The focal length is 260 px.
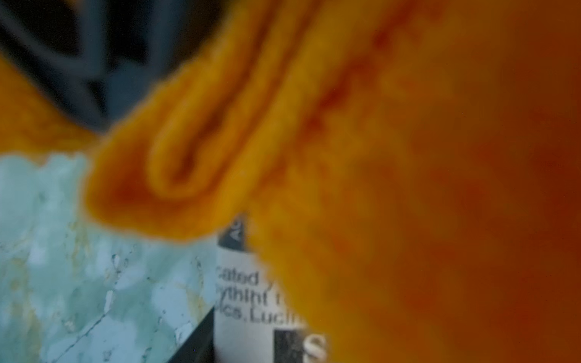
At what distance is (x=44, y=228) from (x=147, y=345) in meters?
0.063

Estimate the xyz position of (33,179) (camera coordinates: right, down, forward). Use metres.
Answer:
(-0.105, -0.002, 0.120)

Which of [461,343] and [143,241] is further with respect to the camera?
[143,241]

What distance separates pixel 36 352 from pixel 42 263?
0.125 feet

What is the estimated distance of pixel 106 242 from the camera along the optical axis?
120 mm

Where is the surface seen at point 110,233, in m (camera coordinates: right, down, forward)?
(-0.074, 0.019, 0.119)

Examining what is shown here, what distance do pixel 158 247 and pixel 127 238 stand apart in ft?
0.045

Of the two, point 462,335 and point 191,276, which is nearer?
point 462,335

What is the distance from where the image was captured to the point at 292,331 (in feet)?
0.224

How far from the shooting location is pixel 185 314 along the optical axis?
0.120 m

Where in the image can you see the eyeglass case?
(245, 303)

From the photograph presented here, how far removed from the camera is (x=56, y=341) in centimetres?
13.2

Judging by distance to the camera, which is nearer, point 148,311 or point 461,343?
point 461,343

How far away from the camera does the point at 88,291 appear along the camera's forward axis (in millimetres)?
125

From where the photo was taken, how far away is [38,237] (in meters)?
0.124

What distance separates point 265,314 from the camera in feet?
0.227

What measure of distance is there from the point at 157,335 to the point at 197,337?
5.1cm

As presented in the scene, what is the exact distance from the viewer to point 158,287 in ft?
0.392
